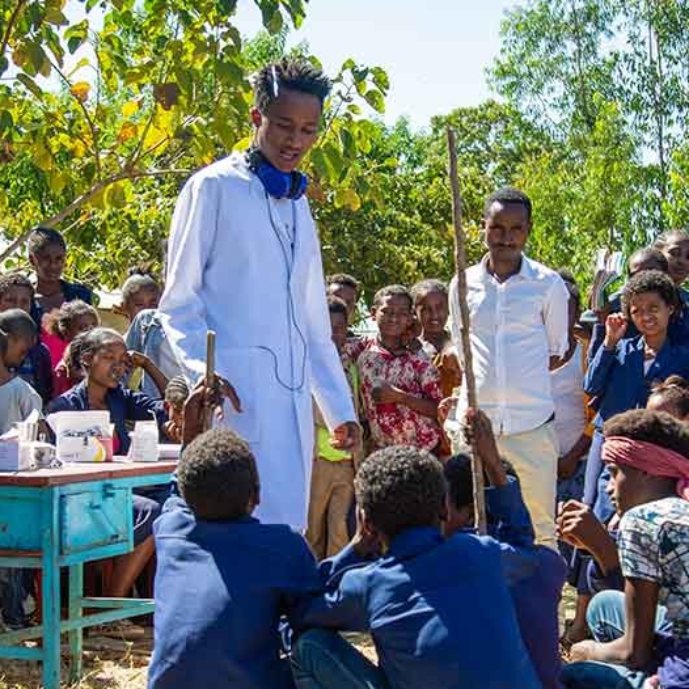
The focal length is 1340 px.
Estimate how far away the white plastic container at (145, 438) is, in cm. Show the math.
Edge pixels: (143, 420), (143, 462)
Real span ≈ 16.3 cm
Span in the image = 462 − 420 = 42 px
Depth = focal length × real span / span in the image = 1340 × 16.3 / 42 = 520.0 cm
